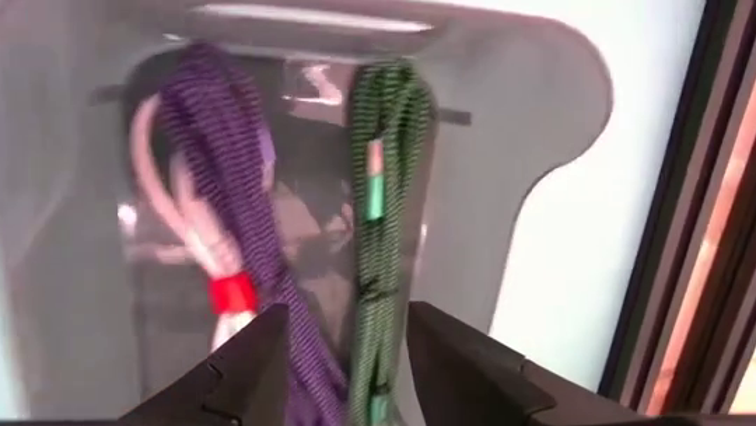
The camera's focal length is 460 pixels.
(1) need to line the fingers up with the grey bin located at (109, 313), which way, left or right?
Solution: left
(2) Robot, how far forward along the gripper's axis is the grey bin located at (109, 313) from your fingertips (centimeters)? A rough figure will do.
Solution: 7 cm
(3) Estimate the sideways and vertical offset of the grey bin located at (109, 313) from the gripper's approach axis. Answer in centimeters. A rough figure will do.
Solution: left 10 cm, down 3 cm
